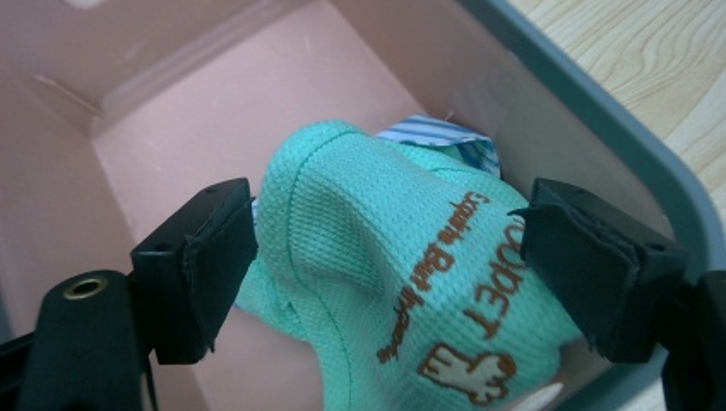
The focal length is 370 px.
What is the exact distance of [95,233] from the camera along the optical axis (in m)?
0.182

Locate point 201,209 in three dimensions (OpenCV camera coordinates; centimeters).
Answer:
(-3.7, 0.1, 8.5)

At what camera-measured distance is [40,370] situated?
0.052m

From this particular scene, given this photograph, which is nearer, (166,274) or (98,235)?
(166,274)

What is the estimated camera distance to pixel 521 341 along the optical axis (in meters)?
0.085

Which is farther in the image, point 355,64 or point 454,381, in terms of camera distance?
point 355,64

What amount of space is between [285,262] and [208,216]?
0.171 feet

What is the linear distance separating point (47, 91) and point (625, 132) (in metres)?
0.270

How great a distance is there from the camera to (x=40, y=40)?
0.191 m

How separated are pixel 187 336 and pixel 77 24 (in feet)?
0.684

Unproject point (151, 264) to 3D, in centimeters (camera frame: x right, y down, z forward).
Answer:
(-3.9, 1.1, 6.9)

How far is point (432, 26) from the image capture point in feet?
0.513

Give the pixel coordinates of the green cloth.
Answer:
(343,223)

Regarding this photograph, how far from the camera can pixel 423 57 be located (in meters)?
0.177

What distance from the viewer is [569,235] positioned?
82mm

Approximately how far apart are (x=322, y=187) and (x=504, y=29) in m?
0.079

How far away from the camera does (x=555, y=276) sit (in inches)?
3.42

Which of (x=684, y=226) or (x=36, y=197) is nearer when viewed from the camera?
(x=684, y=226)
